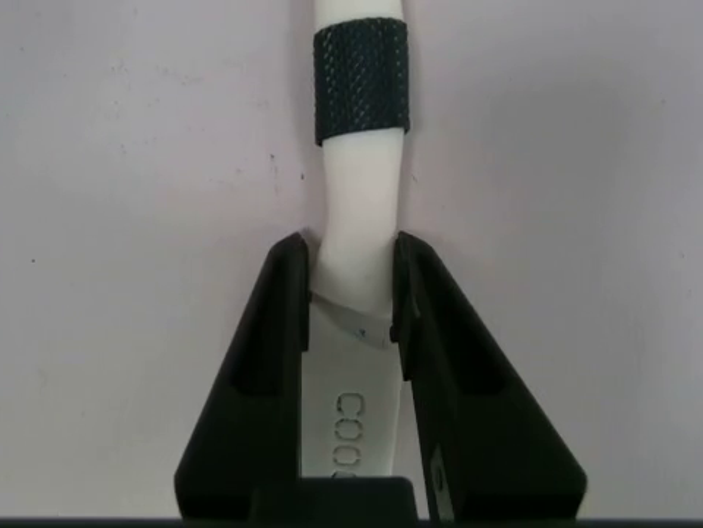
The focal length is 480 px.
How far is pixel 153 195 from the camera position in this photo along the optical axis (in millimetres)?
123

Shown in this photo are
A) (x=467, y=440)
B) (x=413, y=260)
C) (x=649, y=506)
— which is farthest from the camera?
(x=649, y=506)

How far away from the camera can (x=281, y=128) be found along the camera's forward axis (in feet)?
0.398

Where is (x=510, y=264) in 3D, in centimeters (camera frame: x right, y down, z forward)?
(4.3, 0.0, 13.2)

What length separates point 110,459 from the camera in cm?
13.9

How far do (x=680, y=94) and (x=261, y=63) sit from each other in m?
0.105

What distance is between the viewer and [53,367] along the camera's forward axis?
131 mm

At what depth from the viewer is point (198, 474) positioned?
6.3cm

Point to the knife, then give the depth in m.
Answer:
(359, 176), 0.113 m

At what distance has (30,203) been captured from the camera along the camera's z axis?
0.121 m

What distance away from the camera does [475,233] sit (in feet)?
0.425

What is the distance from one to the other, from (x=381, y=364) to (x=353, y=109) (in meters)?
0.064

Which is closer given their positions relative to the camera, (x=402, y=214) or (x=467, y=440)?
(x=467, y=440)

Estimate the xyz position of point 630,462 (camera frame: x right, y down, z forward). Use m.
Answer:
(0.083, 0.059, 0.146)

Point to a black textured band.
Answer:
(361,81)

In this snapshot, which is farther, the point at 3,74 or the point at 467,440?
the point at 3,74

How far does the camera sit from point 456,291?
100mm

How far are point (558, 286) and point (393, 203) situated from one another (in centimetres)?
5.3

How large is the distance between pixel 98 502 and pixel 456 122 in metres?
0.154
